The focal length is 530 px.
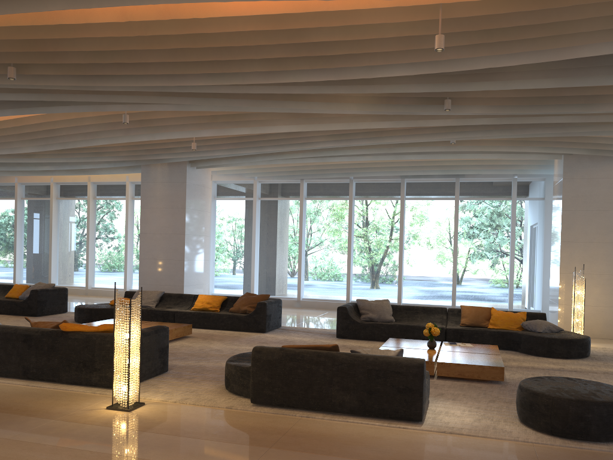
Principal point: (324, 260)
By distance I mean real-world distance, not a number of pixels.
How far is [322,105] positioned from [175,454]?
5.04 meters

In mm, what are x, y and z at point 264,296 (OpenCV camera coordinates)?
(-1175, 707, 10394)

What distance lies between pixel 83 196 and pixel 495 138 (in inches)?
513

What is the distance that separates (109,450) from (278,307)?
21.1 ft

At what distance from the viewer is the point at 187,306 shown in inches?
424

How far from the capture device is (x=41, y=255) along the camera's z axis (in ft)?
56.1

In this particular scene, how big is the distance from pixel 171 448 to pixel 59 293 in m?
8.94

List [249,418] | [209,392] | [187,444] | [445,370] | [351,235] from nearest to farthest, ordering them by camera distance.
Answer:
1. [187,444]
2. [249,418]
3. [209,392]
4. [445,370]
5. [351,235]

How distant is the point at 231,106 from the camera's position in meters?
7.56

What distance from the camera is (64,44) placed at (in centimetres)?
607

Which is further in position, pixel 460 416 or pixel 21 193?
pixel 21 193

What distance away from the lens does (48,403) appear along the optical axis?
5.12 meters

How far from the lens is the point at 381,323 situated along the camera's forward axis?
924 cm

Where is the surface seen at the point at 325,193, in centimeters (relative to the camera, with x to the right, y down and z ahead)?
(1, -185, 1459)

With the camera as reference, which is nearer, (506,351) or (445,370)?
(445,370)

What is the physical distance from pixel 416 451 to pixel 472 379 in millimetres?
2643

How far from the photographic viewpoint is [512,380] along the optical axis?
6543 mm

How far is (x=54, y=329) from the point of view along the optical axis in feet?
19.3

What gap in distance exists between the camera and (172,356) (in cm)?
742

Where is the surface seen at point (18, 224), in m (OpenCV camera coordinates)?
(-9.88, -1.17, 17.13)

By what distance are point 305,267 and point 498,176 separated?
18.3 feet

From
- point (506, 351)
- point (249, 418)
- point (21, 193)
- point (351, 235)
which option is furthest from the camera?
point (21, 193)

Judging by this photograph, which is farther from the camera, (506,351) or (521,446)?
(506,351)
